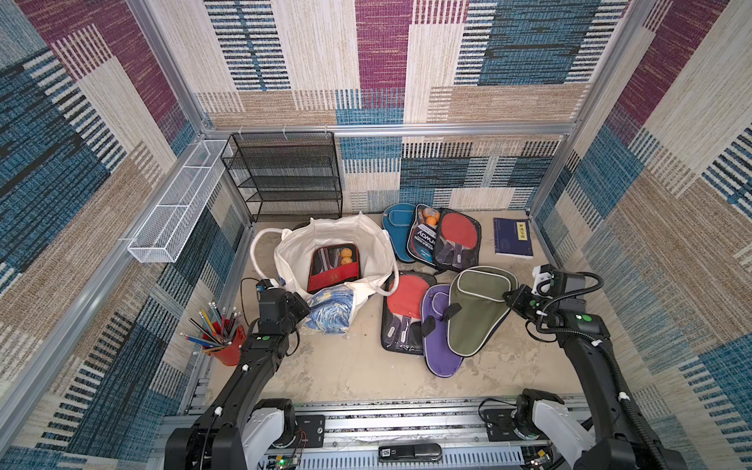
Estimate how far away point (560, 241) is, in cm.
109.8
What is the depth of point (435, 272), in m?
1.04
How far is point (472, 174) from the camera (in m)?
1.14
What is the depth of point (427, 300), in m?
0.92
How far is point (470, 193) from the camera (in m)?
1.20
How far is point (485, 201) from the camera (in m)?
1.24
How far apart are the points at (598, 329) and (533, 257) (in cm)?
56.0
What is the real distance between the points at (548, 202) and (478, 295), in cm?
59.3
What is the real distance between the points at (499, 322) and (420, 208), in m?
0.53
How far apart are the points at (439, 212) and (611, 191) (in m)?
0.53
